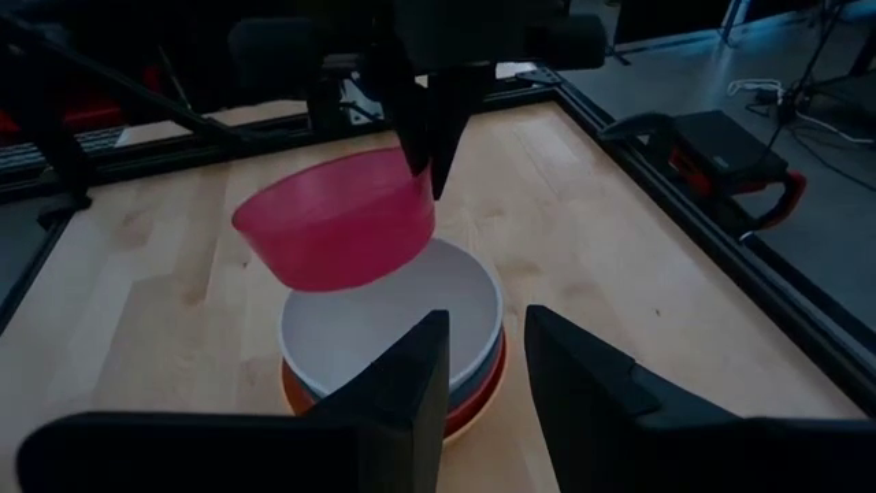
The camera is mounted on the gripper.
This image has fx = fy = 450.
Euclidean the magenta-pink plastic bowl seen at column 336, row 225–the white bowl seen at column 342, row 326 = 13.7 centimeters
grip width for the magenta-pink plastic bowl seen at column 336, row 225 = 9.9 centimeters
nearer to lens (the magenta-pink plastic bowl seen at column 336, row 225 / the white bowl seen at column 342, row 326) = the magenta-pink plastic bowl
